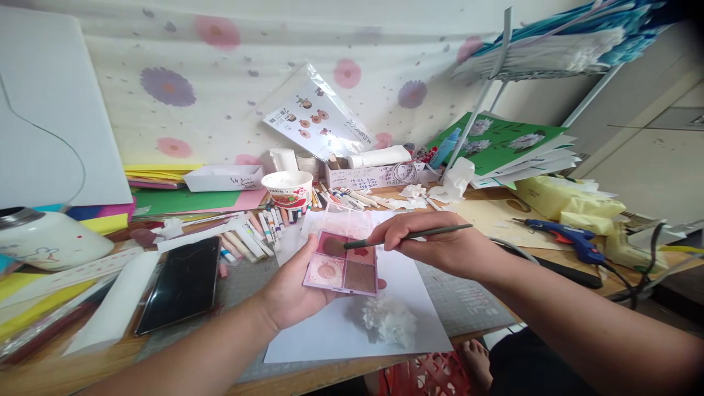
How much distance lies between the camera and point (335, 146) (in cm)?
56.3

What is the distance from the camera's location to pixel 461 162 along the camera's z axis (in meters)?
0.475

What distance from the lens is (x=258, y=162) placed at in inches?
21.91

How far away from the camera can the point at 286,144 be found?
53.9 centimetres

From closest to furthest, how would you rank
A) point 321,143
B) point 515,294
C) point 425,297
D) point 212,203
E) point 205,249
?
point 515,294
point 425,297
point 205,249
point 212,203
point 321,143

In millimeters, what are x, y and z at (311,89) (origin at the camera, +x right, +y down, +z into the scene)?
(-106, -377, 457)

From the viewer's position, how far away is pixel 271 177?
1.470ft

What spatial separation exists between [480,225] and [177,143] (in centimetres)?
84.4

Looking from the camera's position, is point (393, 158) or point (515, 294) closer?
point (515, 294)

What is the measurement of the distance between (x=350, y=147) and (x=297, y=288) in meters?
0.538

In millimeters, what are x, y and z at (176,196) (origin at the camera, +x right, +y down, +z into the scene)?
(-465, 0, 456)

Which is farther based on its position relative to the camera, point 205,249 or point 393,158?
point 393,158

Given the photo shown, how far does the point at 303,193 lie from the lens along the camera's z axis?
1.354 ft

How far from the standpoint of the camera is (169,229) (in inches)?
13.96

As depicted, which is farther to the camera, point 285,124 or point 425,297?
point 285,124

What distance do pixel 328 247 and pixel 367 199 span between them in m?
0.265

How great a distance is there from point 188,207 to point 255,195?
14.9 centimetres

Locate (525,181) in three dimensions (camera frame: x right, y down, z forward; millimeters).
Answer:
(508, -55, 504)

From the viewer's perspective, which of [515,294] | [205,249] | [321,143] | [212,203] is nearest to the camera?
[515,294]

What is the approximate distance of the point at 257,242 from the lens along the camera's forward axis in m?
0.334

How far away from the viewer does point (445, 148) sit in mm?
533

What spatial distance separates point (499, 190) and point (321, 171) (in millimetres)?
612

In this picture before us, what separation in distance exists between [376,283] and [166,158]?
0.697m
